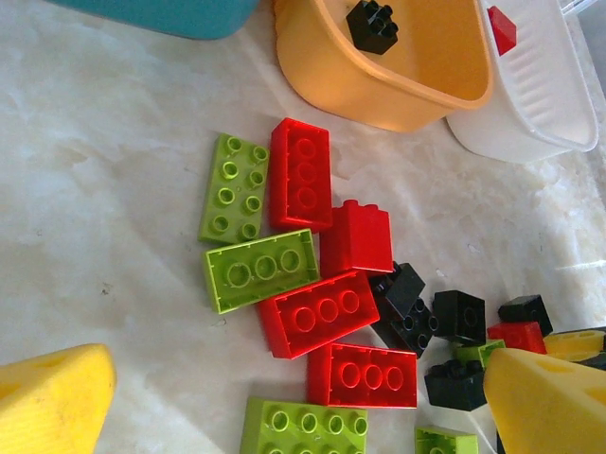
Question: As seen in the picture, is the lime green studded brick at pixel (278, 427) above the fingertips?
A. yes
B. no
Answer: B

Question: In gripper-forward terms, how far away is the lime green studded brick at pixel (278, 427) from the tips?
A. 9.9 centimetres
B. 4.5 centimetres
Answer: B

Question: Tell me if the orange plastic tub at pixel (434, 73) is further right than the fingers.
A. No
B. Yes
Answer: B

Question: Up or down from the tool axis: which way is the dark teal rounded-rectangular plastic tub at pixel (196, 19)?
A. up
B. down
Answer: A

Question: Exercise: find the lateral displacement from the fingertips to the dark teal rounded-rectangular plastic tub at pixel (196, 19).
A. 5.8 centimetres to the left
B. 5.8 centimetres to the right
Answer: A

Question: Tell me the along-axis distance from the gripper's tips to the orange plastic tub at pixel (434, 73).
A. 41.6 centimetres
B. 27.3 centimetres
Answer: B

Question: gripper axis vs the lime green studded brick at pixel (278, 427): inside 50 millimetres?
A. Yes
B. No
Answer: B

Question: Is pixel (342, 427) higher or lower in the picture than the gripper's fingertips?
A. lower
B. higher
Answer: A

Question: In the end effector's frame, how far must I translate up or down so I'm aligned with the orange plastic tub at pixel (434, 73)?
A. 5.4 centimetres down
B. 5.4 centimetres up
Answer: B

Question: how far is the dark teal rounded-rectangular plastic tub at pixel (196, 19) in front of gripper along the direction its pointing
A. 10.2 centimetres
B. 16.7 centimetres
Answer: B

